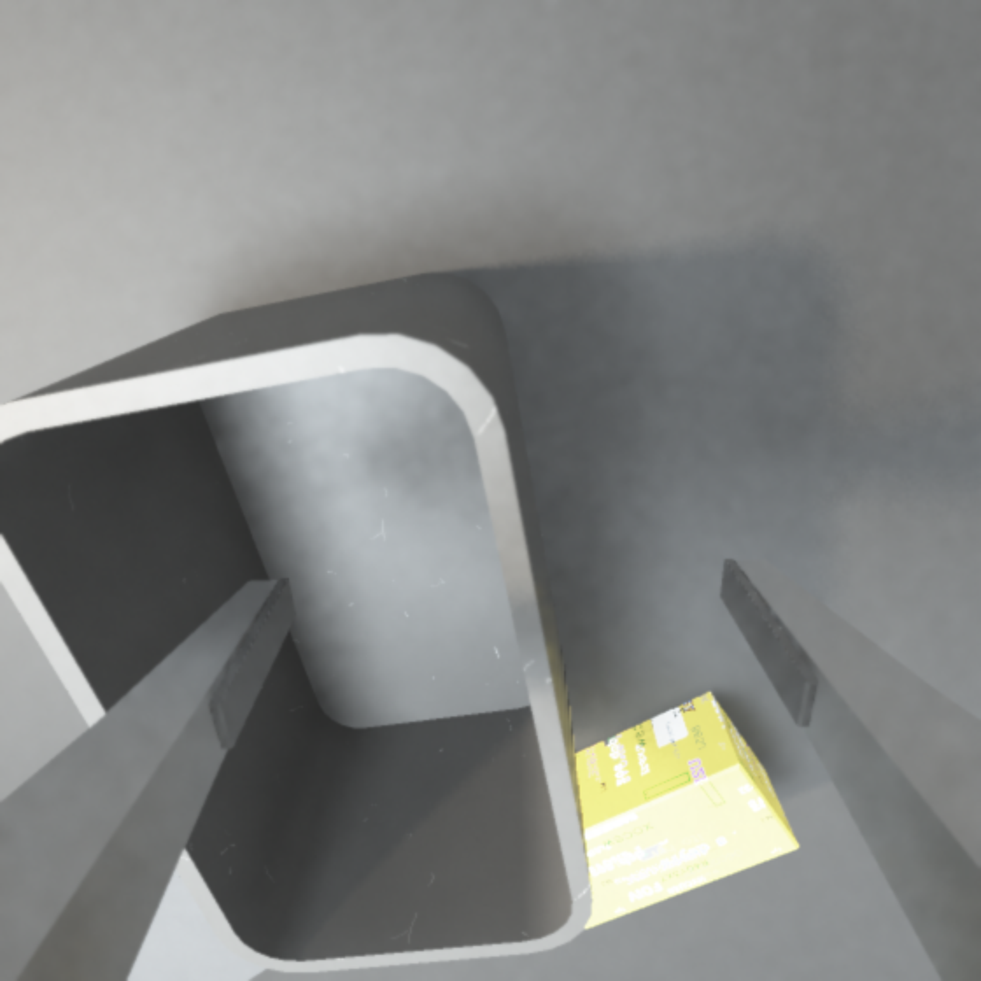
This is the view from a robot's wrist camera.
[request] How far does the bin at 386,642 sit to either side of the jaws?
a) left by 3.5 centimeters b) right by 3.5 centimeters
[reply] a) left by 3.5 centimeters
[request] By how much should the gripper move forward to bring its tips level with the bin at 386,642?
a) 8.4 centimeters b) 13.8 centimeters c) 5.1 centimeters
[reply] c) 5.1 centimeters
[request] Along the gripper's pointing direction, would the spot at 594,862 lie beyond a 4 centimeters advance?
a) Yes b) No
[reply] b) No
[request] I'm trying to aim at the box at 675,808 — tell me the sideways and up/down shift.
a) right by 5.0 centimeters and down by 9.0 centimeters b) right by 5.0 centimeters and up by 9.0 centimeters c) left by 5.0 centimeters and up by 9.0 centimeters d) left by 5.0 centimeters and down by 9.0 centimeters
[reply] a) right by 5.0 centimeters and down by 9.0 centimeters
